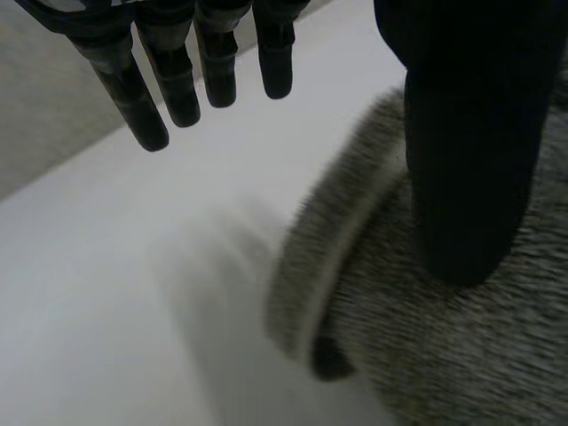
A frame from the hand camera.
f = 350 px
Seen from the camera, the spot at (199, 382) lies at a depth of 30.1 cm.
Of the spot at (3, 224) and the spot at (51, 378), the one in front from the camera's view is the spot at (51, 378).
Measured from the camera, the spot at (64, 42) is 51.5 cm away.
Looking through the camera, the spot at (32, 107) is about 52.5 cm away.
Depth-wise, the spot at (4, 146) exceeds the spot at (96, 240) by 10.1 cm.
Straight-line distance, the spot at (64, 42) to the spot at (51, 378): 46.8 cm.
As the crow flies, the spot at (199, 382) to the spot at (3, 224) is 38.9 cm.
